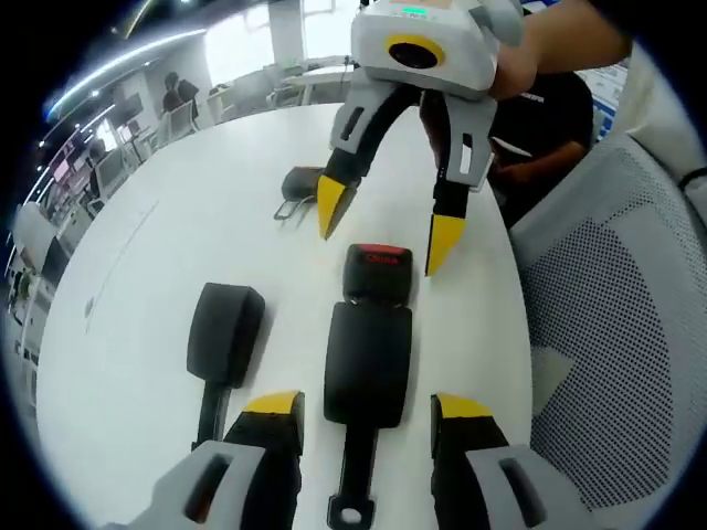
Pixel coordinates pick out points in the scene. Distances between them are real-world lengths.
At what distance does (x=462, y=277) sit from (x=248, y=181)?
0.303m

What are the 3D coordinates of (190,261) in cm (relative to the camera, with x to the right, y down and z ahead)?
(-19.4, -2.2, 21.0)

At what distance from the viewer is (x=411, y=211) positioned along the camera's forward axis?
0.781ft

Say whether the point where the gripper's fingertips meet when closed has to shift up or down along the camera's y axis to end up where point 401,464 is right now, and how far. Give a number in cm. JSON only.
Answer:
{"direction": "down", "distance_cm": 6.0}

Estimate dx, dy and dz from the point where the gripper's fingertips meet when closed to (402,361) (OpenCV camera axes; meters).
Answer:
(0.019, -0.011, 0.015)

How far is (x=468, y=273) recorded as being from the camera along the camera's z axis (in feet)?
0.637

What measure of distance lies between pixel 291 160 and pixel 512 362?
371mm

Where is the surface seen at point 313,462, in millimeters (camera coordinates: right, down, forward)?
(-33, 119, 117)

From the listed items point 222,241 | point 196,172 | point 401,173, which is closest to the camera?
point 222,241

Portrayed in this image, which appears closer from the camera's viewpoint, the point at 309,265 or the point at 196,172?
the point at 309,265

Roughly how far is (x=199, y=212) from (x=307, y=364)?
263 mm

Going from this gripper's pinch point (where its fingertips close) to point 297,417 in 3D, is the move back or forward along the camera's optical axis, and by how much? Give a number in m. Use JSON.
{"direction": "back", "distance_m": 0.027}

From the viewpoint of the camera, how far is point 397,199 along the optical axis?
0.818ft

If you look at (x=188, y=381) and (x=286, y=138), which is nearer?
(x=188, y=381)

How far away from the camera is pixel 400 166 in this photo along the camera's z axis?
0.957 feet

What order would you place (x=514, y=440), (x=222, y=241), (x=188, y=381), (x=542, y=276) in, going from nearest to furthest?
(x=514, y=440) → (x=188, y=381) → (x=542, y=276) → (x=222, y=241)

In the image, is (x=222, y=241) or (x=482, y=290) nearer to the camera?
(x=482, y=290)

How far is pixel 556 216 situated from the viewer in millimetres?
166

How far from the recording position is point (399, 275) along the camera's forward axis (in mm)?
162

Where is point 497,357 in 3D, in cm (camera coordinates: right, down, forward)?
(10.3, 5.9, 15.2)

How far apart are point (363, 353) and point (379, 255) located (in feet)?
0.232

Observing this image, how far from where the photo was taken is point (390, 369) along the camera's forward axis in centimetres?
12.8

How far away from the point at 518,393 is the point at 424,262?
0.138 m

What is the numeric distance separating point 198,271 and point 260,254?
7.6cm

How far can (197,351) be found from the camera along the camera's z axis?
13.3cm

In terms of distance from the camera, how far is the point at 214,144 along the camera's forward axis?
0.411 meters

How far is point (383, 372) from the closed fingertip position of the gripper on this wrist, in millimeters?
15
